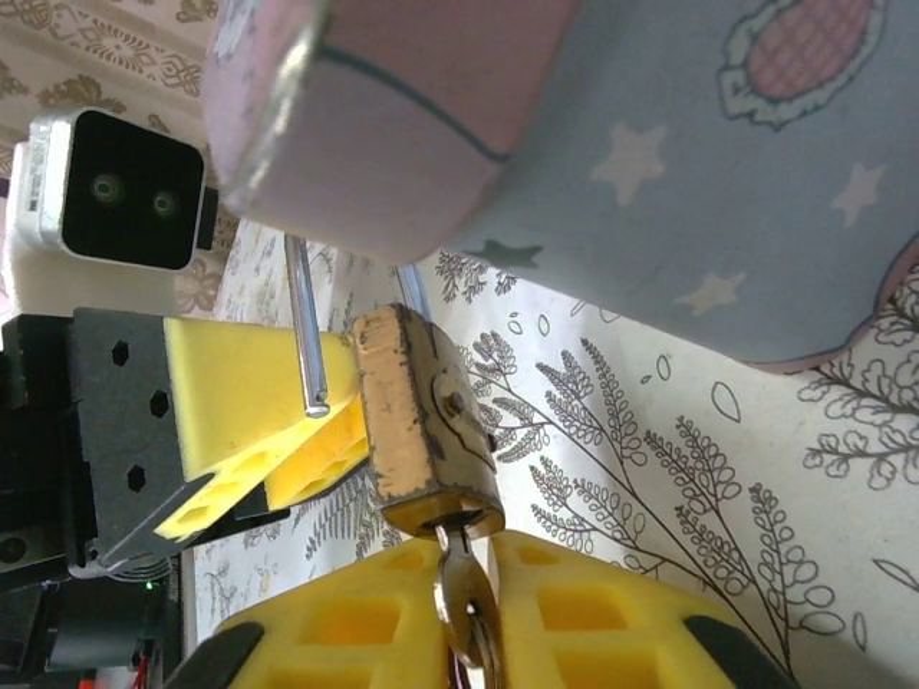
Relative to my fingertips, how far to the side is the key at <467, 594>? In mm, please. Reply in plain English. Should be 1 mm left.
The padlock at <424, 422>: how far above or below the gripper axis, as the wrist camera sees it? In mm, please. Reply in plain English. About 35 mm up.
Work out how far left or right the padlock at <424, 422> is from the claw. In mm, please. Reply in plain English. Something like 6 mm left.
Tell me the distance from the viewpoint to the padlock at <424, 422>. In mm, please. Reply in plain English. 66 mm, roughly.
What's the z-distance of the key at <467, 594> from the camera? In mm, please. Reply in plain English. Somewhere near 69 mm.
